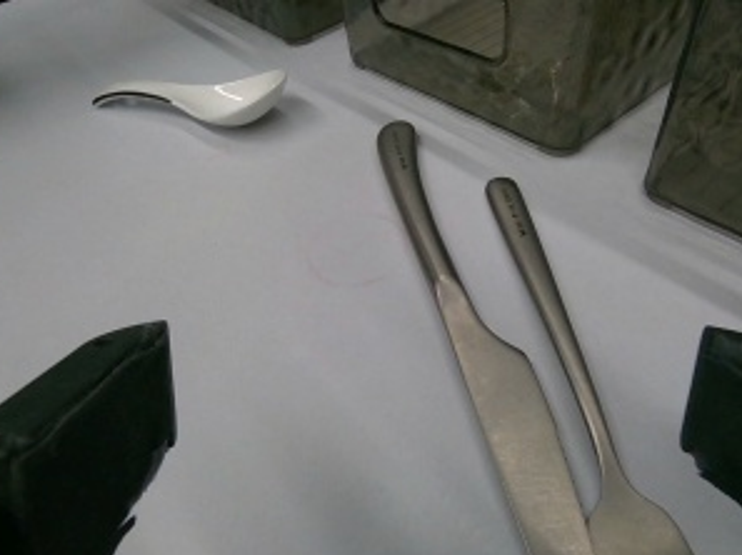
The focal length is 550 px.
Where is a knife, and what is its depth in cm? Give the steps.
Position in the image: (518, 423)
Endpoints: (462, 373), (521, 351)
Apparent size = √((521 − 462)² + (373 − 351)²) = 63 px
Actual size ≈ 1.9 cm
Distance from the camera = focal length × actual size ÷ apparent size = 550 × 1.9 ÷ 63 = 16.6 cm
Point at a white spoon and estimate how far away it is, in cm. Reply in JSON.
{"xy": [226, 106], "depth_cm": 27.6}
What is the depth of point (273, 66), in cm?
32.2
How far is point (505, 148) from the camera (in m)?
0.24
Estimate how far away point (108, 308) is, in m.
0.21
